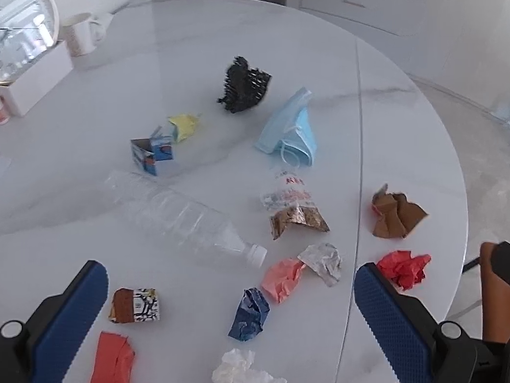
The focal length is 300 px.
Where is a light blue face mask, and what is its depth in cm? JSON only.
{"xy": [291, 129], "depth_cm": 42.9}
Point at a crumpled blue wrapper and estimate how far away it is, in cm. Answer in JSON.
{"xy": [250, 315], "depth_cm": 33.4}
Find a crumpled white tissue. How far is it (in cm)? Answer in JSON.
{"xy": [242, 378], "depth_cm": 29.3}
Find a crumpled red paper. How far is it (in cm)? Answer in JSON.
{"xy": [403, 268], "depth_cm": 33.9}
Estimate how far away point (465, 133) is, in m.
1.744
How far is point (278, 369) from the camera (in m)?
0.302
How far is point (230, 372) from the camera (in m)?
0.297
